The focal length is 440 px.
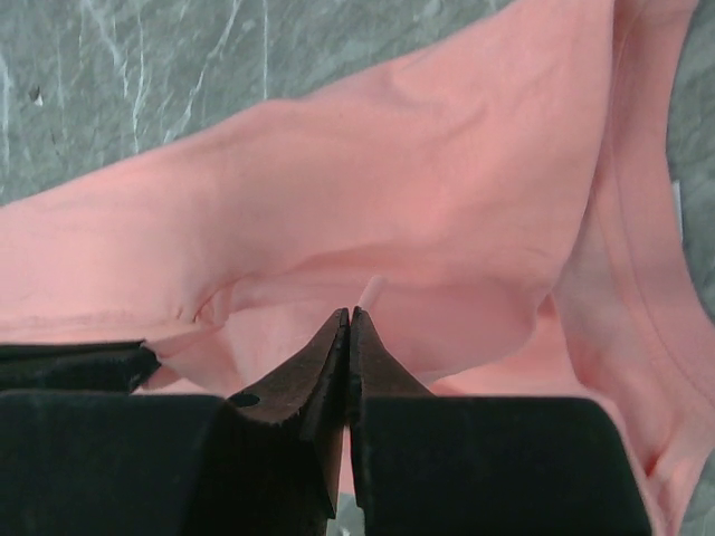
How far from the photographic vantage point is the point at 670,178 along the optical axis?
0.176m

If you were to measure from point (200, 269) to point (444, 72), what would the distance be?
195 mm

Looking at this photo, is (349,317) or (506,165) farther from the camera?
(506,165)

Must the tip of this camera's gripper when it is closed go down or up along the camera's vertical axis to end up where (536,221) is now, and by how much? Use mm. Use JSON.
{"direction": "up", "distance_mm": 38}

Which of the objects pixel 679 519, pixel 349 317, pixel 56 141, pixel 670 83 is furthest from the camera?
pixel 56 141

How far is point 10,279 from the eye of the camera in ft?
1.268

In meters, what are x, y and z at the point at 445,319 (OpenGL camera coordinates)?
(0.038, -0.026, -0.212)

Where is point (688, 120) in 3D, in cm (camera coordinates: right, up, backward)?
(12.6, 5.7, -17.0)

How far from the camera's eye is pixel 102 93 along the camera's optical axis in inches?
11.84

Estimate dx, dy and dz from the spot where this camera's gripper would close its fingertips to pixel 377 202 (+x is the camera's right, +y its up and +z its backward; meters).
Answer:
(0.011, 0.051, -0.081)

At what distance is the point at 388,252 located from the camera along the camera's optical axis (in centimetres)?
23.1

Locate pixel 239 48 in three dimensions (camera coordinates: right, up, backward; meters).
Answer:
(-0.072, 0.124, -0.248)

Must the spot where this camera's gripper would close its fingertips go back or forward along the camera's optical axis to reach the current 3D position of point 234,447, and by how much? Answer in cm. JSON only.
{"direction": "back", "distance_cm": 11.3}

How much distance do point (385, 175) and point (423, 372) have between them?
0.332ft

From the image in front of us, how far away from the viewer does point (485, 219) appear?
0.676 feet

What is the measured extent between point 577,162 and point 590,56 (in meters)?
0.041

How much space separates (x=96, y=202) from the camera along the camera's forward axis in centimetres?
31.3

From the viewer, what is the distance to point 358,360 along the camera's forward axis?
98 millimetres

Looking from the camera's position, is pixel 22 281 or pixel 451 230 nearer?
pixel 451 230

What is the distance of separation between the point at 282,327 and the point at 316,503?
0.189 m

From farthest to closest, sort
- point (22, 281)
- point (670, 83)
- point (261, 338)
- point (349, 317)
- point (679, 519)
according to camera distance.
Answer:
point (22, 281)
point (261, 338)
point (679, 519)
point (670, 83)
point (349, 317)

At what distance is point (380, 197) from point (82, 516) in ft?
0.684

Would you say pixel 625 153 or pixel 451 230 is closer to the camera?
pixel 625 153

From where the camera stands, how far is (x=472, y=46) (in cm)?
19.7

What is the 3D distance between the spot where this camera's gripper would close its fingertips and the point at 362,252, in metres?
0.092

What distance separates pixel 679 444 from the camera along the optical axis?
19.1cm
